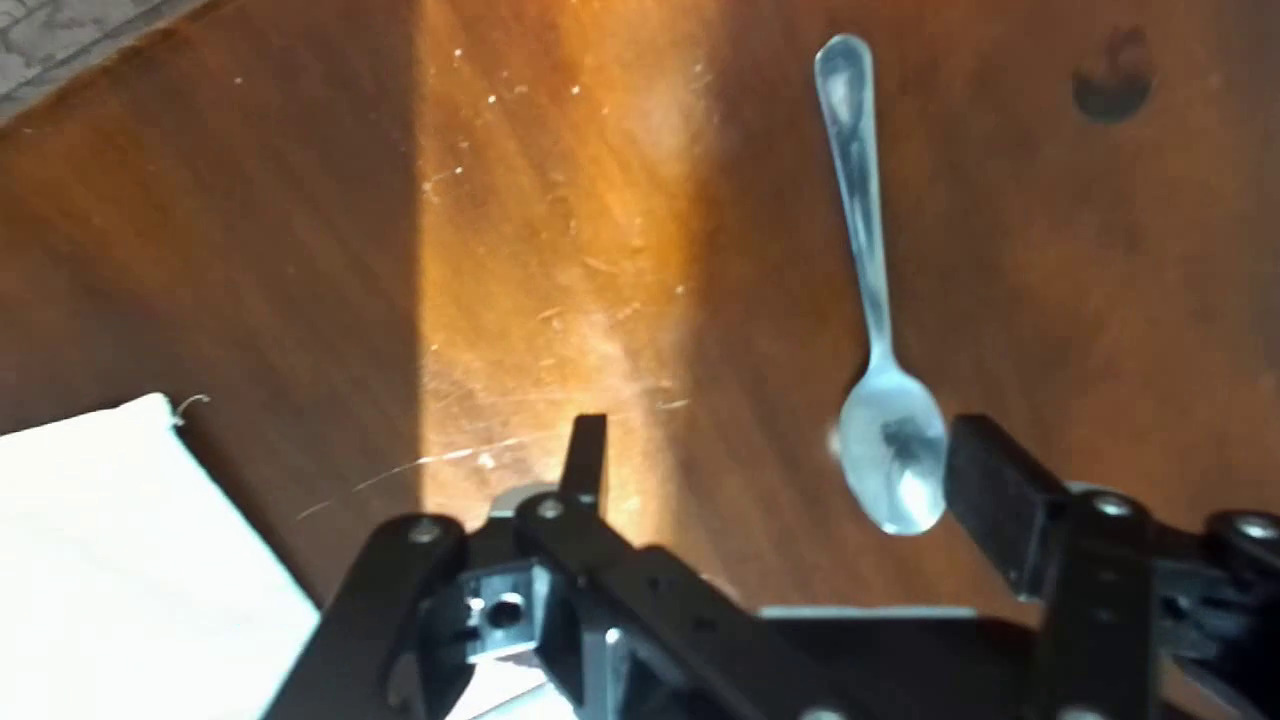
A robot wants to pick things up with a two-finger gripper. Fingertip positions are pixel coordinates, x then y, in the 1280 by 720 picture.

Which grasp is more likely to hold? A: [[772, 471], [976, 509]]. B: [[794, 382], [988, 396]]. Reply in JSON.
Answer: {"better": "A", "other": "slips"}

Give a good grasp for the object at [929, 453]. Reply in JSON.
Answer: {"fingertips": [[786, 485], [972, 487]]}

